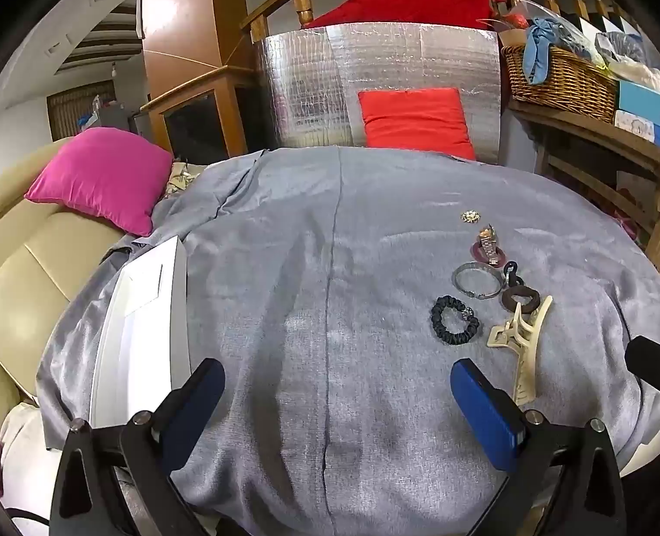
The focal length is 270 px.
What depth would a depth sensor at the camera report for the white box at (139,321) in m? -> Approx. 0.314m.
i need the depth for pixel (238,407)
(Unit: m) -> Approx. 0.202m.
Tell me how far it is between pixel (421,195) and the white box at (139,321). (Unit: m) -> Approx. 0.564m.
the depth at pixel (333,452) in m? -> Approx. 0.171m.
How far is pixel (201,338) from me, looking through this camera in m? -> Approx. 0.274m.
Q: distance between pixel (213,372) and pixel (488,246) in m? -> Approx. 0.368m.
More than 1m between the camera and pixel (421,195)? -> No.
